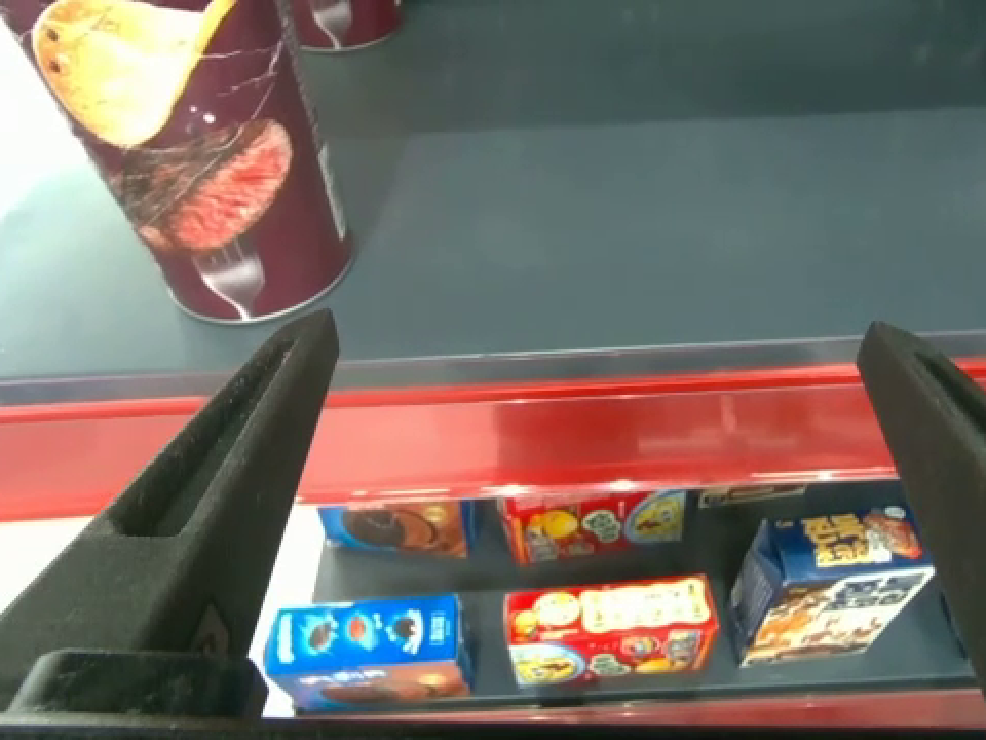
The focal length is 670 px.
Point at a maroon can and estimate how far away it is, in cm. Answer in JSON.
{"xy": [167, 72], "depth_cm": 16.9}
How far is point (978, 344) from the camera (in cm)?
21.0
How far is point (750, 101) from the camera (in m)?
0.306
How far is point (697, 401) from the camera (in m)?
0.209
